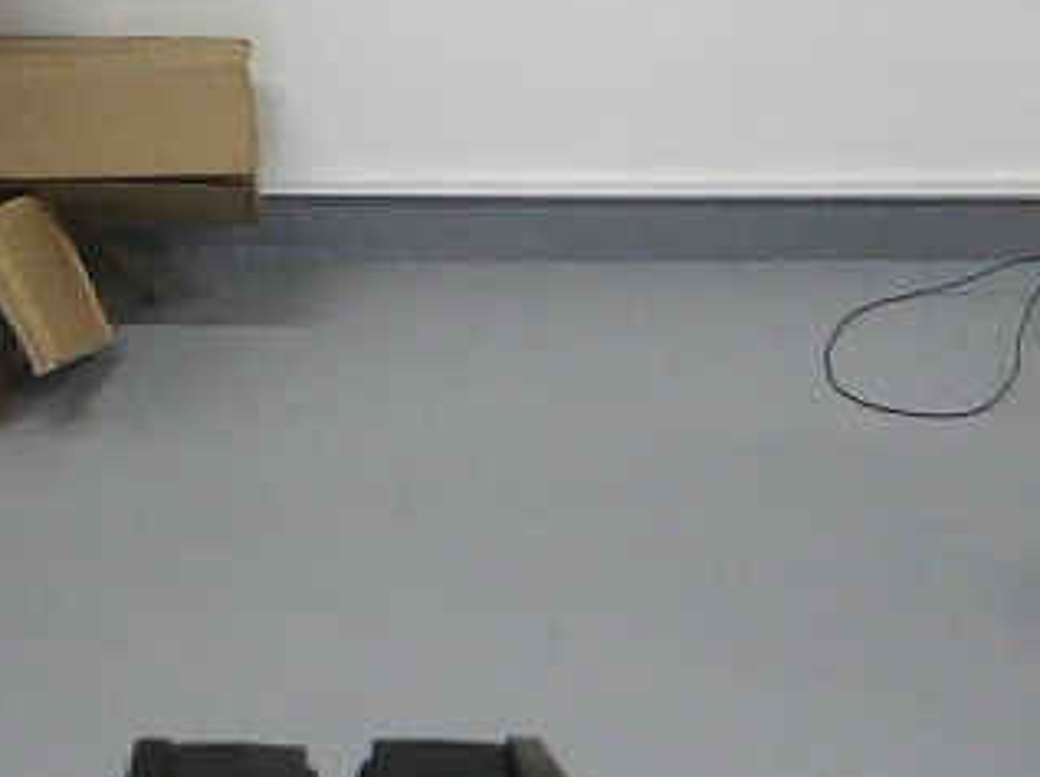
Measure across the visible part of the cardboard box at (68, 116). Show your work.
True size ≈ 25.1 cm
Edge pixels: (68, 216), (69, 39)
Apparent size = √((69 − 68)² + (216 − 39)²) = 177 px
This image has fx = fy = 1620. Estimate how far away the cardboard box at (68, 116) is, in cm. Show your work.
Depth = focal length × true size / apparent size = 1620 × 25.1 / 177 = 229.7 cm
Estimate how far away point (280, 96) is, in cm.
241.0
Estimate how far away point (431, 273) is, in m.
2.479
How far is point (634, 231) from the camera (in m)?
2.483
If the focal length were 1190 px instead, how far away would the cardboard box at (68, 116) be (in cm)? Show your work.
Depth = focal length × true size / apparent size = 1190 × 25.1 / 177 = 168.8 cm
